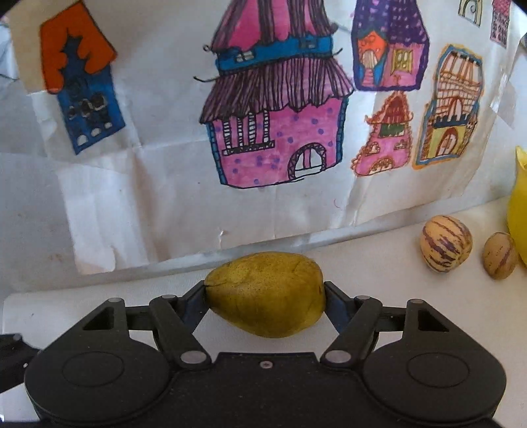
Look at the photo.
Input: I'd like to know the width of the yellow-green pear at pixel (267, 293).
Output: 6.1 cm.
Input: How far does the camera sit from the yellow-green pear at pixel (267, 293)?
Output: 11.2 cm.
